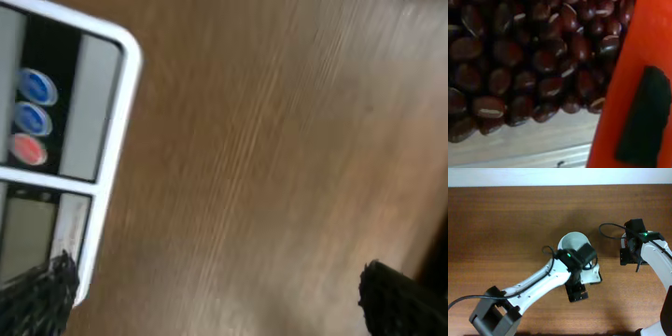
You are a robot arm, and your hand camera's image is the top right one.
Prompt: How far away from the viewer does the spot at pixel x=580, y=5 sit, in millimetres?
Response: 103

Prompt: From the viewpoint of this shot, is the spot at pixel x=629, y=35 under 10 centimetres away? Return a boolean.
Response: True

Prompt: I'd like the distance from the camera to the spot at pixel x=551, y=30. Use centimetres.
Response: 9.8

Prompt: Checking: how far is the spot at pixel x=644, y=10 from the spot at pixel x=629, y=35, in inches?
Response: 0.2

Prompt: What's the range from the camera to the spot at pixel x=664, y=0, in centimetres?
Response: 7.3

